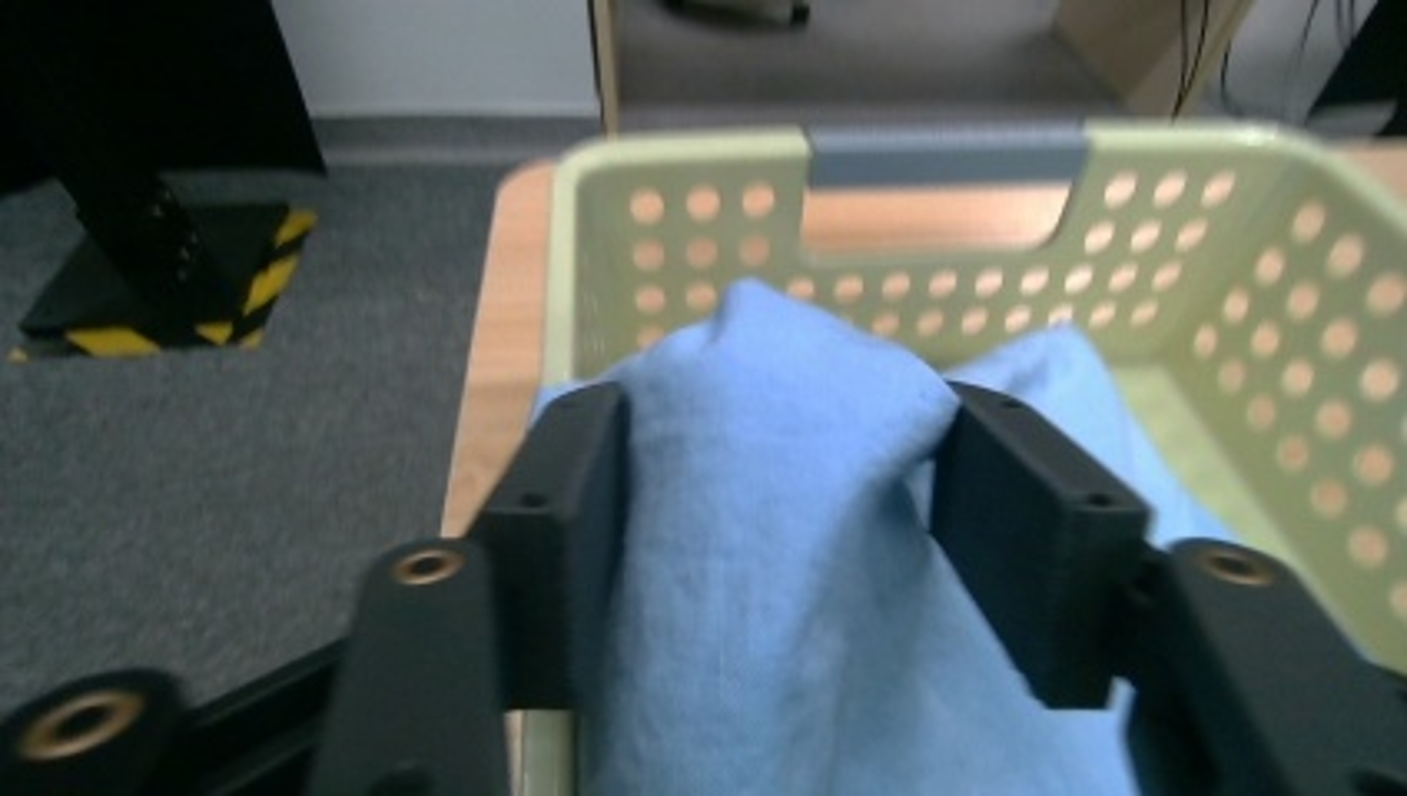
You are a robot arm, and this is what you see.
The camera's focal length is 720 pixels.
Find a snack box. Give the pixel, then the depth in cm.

I can't spot any snack box.

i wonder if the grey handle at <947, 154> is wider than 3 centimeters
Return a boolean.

False

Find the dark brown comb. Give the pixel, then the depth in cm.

I don't see any dark brown comb in this image.

